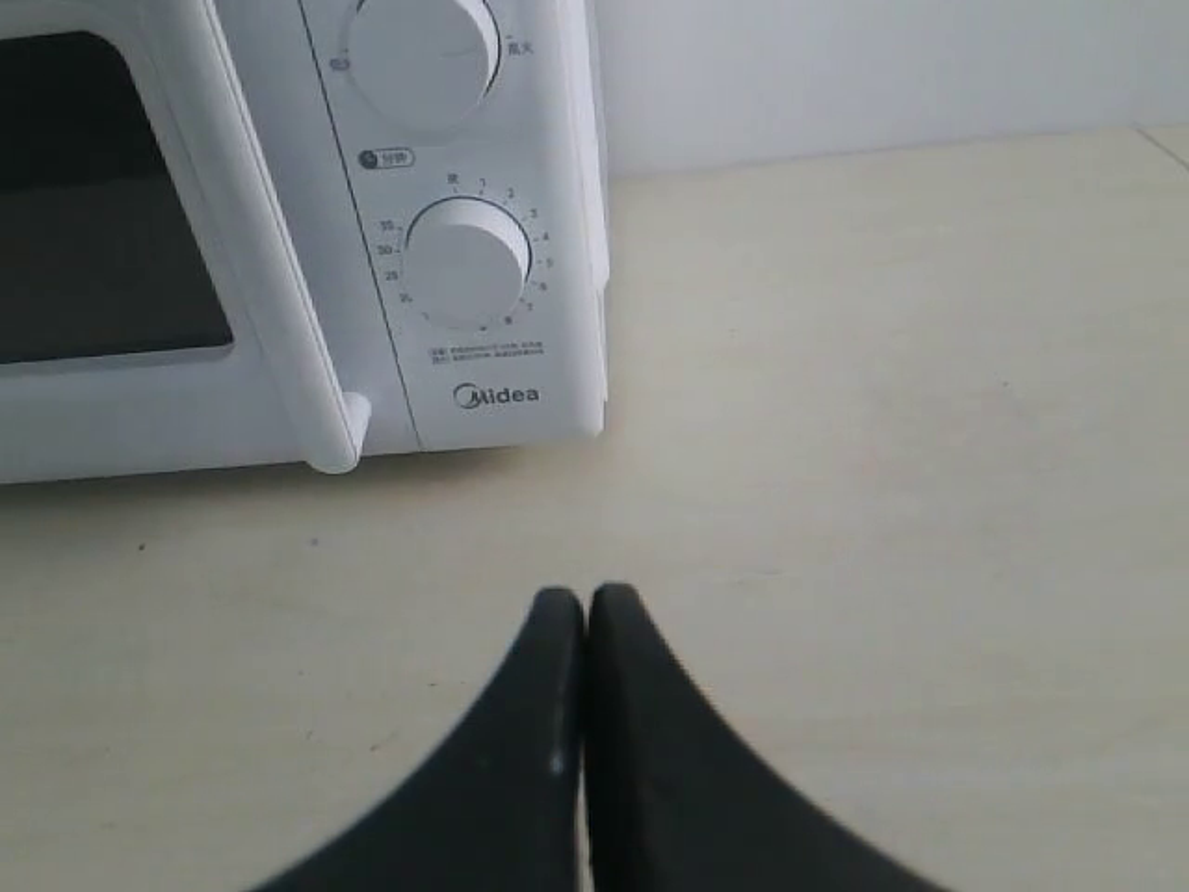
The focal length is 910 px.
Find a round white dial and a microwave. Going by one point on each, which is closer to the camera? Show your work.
Round white dial: pixel (422, 54), depth ≈ 28.3 cm
Microwave: pixel (303, 227), depth ≈ 33.8 cm
Depths: 28.3 < 33.8
Closer: round white dial
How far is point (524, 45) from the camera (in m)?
0.294
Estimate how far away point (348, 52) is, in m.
0.294
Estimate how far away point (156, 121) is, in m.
0.295
